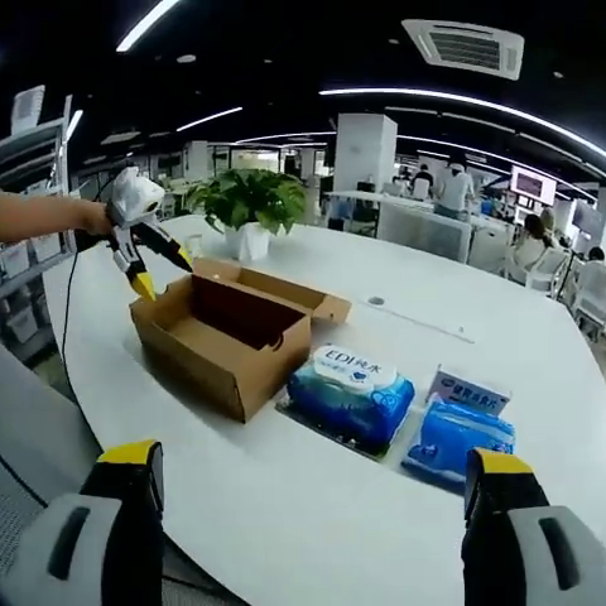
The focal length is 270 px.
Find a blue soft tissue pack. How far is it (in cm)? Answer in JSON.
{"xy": [355, 397], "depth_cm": 29.3}
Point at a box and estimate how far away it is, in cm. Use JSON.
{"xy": [229, 327], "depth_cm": 48.2}
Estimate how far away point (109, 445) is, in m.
0.249
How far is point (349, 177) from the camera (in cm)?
513.5
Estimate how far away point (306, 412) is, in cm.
33.1
